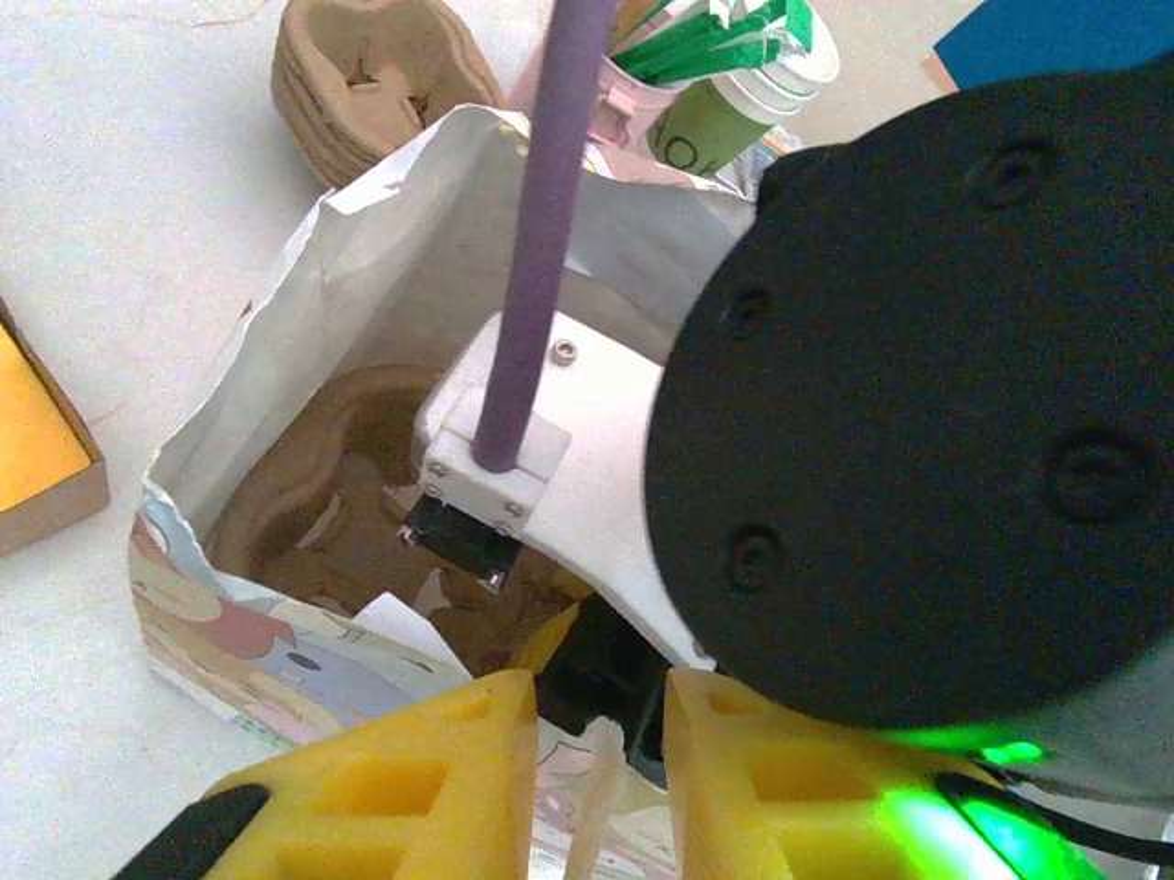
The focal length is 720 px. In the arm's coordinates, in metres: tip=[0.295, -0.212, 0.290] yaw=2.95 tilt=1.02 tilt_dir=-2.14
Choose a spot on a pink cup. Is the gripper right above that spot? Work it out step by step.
Pink cup: at (630, 105)
Spot straight below the gripper: (600, 707)
Gap right in the picture ≈ 0.121 m
Gap up in the picture ≈ 0.362 m
Picture right, in the arm's axes = (cos(yaw), sin(yaw)) = (cos(2.95), sin(2.95)) = (-0.982, 0.190)
Picture up, in the arm's axes = (-sin(yaw), cos(yaw)) = (-0.190, -0.982)
Move = gap right × picture right + gap up × picture up = 0.121 × (-0.982, 0.190) + 0.362 × (-0.190, -0.982) = (-0.188, -0.332) m
Target = tip + move = (0.295, -0.212) + (-0.188, -0.332) = (0.107, -0.544) m
Distance to move = √((-0.188)² + (-0.332)²) = 0.382 m
Lined up (within 0.02 m)? 0.382 ≥ 0.02, so no
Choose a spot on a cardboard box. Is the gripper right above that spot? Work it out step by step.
Cardboard box: at (79, 495)
Spot straight below the gripper: (600, 707)
Gap right in the picture ≈ -0.093 m
Gap up in the picture ≈ 0.094 m
Picture right, in the arm's axes = (cos(yaw), sin(yaw)) = (cos(2.95), sin(2.95)) = (-0.982, 0.190)
Picture up, in the arm's axes = (-sin(yaw), cos(yaw)) = (-0.190, -0.982)
Move = gap right × picture right + gap up × picture up = -0.093 × (-0.982, 0.190) + 0.094 × (-0.190, -0.982) = (0.073, -0.110) m
Target = tip + move = (0.295, -0.212) + (0.073, -0.110) = (0.368, -0.322) m
Distance to move = √(0.073² + (-0.110)²) = 0.132 m
Lined up (within 0.02 m)? 0.132 ≥ 0.02, so no
